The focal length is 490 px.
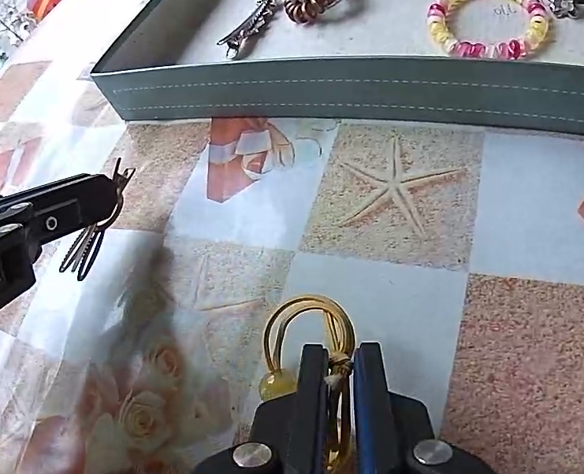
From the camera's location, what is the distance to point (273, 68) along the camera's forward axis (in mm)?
195

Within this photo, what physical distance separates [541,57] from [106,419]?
24.5cm

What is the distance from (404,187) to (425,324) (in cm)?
5.7

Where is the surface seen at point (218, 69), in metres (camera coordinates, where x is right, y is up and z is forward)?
(-0.033, 0.074, 0.205)

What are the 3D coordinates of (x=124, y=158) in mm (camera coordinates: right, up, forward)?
(-89, 41, 246)

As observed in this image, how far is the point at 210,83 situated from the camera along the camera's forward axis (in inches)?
8.48

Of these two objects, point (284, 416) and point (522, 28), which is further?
point (522, 28)

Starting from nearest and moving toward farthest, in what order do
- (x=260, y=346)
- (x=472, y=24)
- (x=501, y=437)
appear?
1. (x=501, y=437)
2. (x=260, y=346)
3. (x=472, y=24)

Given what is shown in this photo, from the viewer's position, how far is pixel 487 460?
122mm

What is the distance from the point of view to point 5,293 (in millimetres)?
121

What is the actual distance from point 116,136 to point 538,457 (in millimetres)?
254

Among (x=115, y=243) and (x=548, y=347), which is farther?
(x=115, y=243)

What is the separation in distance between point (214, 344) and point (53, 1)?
41.82 inches

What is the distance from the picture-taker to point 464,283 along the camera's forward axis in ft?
0.507

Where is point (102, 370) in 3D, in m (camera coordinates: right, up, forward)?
(-0.076, -0.053, 0.179)

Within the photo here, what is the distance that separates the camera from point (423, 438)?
0.086 metres

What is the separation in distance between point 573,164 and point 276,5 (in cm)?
20.3

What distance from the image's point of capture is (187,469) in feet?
0.483

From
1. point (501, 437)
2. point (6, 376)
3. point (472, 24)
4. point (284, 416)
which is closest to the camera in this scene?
point (284, 416)

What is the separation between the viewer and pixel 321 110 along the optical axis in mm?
211

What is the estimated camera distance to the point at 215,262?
7.49 inches

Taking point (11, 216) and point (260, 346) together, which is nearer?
point (11, 216)

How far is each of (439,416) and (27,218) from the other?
0.481 feet
